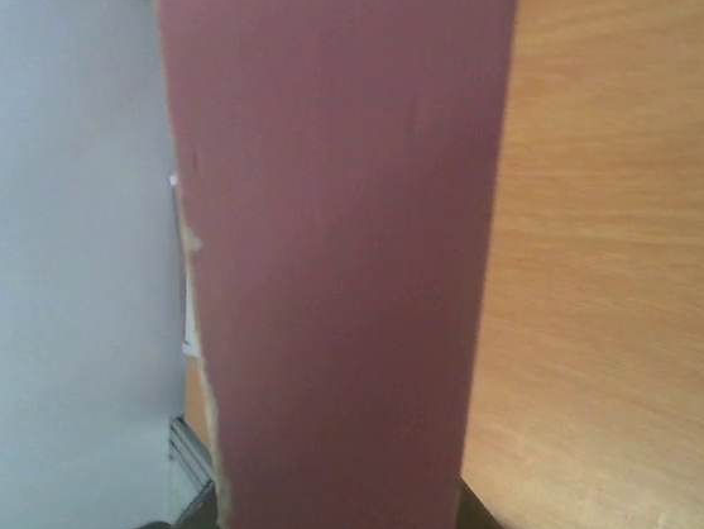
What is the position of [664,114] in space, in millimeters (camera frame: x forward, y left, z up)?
(243, -151, 72)

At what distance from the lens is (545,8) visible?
0.29 m

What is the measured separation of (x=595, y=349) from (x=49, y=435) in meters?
0.83

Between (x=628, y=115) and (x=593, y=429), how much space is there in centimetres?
16.7

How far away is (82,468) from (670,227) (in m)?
0.91

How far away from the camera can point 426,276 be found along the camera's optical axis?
2.00 inches

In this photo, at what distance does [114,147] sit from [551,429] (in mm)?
744

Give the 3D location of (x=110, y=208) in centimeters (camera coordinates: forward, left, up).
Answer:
(78.4, 38.6, 9.0)

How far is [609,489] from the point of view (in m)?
0.27

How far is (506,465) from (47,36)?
0.80 m

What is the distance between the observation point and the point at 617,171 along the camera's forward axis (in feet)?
0.86

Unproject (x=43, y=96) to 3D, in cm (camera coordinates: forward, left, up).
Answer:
(70.8, 44.7, 24.3)

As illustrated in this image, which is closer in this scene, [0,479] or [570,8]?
[570,8]

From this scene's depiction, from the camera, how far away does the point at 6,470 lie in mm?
746

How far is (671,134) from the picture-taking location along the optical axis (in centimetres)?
24.1

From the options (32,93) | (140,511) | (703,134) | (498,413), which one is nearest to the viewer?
(703,134)

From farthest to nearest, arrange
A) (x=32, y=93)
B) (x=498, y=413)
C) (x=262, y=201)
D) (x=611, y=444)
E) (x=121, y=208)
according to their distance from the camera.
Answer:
(x=121, y=208), (x=32, y=93), (x=498, y=413), (x=611, y=444), (x=262, y=201)

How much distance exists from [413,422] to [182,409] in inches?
37.18

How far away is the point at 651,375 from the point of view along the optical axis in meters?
0.25

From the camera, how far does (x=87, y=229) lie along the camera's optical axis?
0.77m

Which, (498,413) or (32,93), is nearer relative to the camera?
(498,413)

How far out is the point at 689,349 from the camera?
23.6cm

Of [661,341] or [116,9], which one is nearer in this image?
[661,341]
